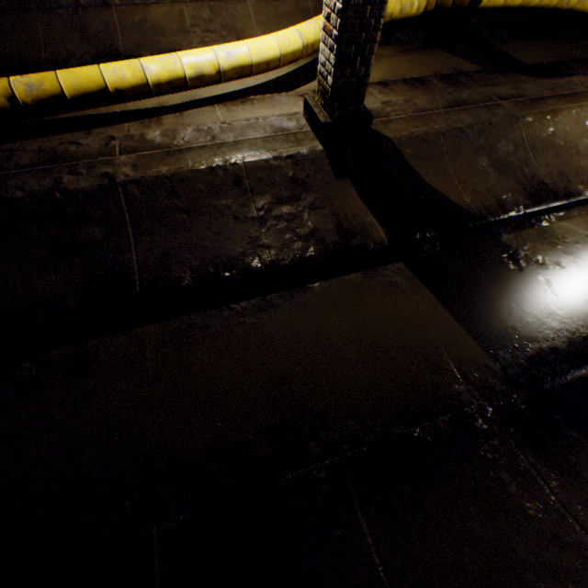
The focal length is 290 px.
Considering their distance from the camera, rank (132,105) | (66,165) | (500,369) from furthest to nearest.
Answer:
(132,105)
(66,165)
(500,369)

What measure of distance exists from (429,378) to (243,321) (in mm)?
1717

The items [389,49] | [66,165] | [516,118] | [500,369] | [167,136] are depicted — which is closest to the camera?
[500,369]

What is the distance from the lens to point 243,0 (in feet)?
19.1

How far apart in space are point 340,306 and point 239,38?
19.6 ft

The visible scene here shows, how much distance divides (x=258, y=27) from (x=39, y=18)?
12.6 ft

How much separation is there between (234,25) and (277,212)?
5159 millimetres

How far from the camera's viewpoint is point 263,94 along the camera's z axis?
193 inches

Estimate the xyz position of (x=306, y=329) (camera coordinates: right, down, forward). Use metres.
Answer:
(0.11, 0.33, 2.71)

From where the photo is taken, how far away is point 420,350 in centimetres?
266

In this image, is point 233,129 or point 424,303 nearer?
point 424,303

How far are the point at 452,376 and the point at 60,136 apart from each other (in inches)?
209

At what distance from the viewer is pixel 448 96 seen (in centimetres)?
415

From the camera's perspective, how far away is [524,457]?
2100 mm

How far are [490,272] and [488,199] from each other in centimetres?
102

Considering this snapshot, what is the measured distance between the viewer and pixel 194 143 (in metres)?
3.32

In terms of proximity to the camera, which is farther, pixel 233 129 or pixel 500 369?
pixel 233 129

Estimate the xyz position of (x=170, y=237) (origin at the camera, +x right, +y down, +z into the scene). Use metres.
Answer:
(-1.25, -0.57, 2.96)

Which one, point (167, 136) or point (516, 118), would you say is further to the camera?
point (516, 118)

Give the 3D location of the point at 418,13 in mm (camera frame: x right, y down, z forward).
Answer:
(2546, -5739, 6012)

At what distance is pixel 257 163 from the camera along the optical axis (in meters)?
3.22

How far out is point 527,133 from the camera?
3.94 meters

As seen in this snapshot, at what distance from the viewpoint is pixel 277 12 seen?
5.96 m
